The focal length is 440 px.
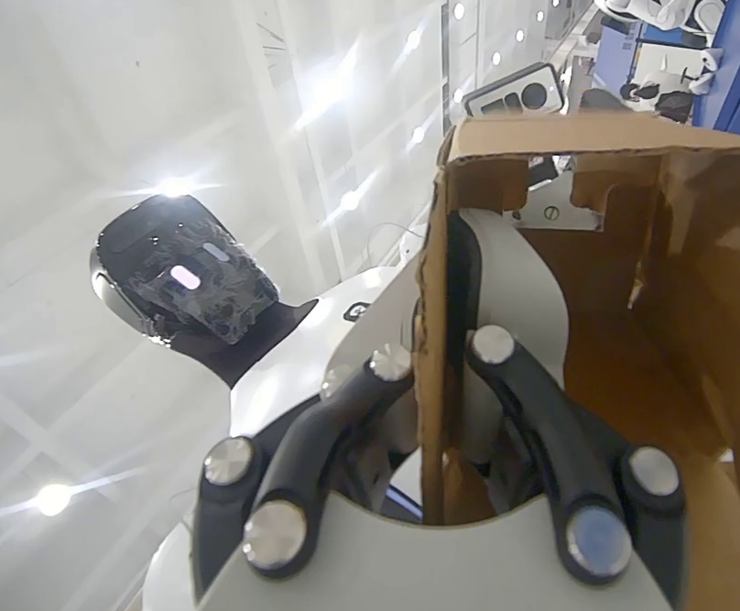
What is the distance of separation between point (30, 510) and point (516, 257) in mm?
5211

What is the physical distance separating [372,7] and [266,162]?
7.186ft

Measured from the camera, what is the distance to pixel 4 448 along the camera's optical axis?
381.7 centimetres

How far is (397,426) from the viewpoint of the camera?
3.43 inches

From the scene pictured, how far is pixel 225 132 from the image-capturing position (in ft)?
13.091

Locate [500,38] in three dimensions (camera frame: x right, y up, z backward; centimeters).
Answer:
(205.9, 414.0, -607.8)

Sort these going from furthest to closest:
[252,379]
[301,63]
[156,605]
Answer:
[301,63] → [252,379] → [156,605]

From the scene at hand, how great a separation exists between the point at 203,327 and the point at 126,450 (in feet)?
15.150

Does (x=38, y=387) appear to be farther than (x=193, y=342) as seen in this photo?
Yes

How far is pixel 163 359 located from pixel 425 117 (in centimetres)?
439.0

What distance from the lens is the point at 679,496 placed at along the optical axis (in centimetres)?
6.3

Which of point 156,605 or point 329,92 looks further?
point 329,92

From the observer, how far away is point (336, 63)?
4.446m

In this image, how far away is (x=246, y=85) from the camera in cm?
392.9

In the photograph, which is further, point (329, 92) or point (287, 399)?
point (329, 92)

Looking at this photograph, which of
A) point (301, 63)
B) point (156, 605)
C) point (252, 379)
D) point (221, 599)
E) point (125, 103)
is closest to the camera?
point (221, 599)

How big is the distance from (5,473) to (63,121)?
9.319 feet

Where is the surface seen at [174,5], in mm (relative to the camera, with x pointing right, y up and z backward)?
(-1574, 2388, -3306)

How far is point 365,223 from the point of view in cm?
574.0

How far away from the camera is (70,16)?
2.942m

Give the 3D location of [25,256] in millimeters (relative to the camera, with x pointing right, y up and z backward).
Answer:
(-2537, 363, -3407)

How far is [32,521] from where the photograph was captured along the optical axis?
4123 mm

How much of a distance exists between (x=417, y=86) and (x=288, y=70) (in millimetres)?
2133
